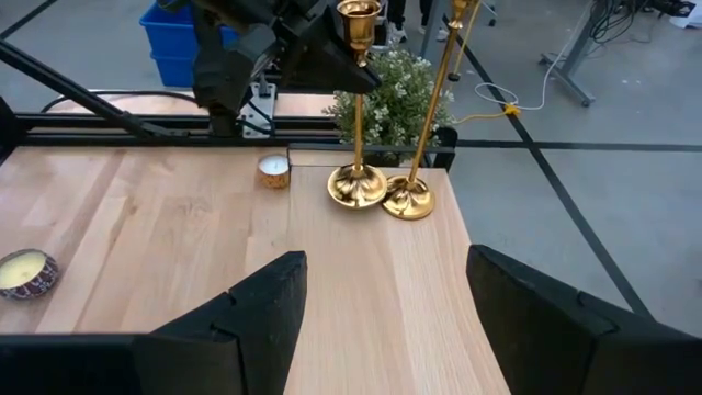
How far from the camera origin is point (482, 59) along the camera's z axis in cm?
300.4

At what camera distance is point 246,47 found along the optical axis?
0.214 metres

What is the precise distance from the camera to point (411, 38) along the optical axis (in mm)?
3029

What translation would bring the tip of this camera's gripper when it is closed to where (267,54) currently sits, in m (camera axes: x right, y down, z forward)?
(-0.066, -0.113, 0.121)

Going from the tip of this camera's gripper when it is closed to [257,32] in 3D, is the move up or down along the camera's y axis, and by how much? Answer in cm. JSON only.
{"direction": "up", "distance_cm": 12.5}

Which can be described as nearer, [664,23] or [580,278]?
[580,278]

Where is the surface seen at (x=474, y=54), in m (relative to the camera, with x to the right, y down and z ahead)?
(1.065, -1.273, 3.079)

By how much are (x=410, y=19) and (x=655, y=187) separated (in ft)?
7.900

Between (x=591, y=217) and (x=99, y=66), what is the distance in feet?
10.571

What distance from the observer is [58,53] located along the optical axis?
98.41 inches

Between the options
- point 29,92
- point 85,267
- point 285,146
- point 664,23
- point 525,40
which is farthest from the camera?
point 664,23

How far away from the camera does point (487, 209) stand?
179.8cm

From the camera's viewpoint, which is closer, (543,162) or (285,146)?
(285,146)

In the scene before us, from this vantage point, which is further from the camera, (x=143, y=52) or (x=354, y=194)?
(x=143, y=52)

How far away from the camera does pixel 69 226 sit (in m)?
0.525

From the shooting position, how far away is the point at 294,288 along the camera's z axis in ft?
0.285

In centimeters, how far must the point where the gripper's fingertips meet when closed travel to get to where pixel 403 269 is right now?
24.8

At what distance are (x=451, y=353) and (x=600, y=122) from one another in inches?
111.09

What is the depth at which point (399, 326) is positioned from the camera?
0.309 m

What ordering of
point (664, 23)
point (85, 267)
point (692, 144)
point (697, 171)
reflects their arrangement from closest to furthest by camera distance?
point (85, 267)
point (697, 171)
point (692, 144)
point (664, 23)

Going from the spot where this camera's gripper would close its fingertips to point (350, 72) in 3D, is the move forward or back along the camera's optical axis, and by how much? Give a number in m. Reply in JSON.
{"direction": "forward", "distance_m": 0.177}

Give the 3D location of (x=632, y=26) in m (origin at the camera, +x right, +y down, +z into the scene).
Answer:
(3.098, -1.916, 3.874)

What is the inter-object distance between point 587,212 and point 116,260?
2066mm

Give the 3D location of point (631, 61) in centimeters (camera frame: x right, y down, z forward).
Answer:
(256.0, -126.7, 321.2)

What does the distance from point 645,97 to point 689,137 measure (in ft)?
1.733

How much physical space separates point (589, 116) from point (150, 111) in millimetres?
2791

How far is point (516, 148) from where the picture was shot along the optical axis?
2173mm
